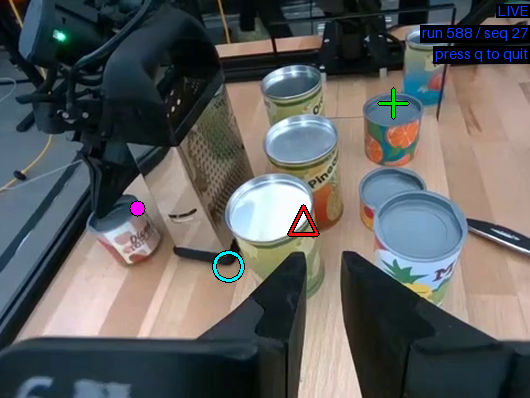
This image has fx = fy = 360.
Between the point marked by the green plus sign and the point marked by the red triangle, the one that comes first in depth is the point marked by the red triangle.
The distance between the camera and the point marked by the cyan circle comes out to 41.8 cm.
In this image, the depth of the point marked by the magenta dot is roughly 43.1 cm.
